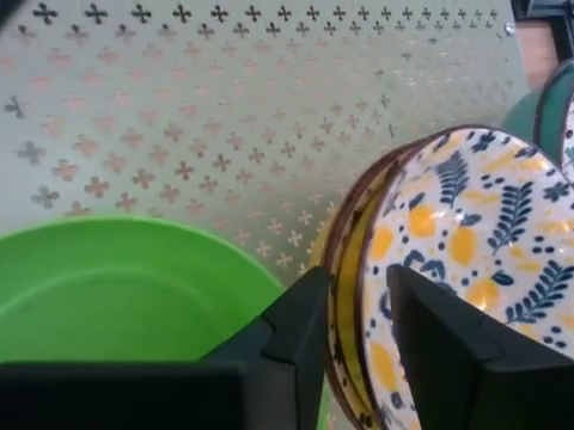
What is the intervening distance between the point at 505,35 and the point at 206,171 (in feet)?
0.895

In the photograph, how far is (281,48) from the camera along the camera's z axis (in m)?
0.231

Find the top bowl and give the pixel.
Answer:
[481, 250]

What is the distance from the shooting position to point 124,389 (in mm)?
37

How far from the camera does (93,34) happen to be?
0.196 meters

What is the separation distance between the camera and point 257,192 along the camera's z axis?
214 millimetres

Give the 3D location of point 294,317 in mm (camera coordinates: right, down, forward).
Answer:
(2, 20, 74)

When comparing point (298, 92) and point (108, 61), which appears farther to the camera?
point (298, 92)

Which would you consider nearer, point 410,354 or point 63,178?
point 410,354

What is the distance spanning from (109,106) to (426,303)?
177 mm

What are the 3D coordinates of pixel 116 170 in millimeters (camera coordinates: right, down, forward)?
(-79, -21, 190)

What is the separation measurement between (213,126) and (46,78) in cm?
7.5

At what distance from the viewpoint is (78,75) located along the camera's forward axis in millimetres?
191

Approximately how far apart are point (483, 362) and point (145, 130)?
18.4 centimetres

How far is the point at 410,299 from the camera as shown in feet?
0.278

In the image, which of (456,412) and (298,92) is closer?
(456,412)

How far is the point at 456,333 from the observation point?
64 millimetres

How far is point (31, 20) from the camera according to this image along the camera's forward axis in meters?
0.187
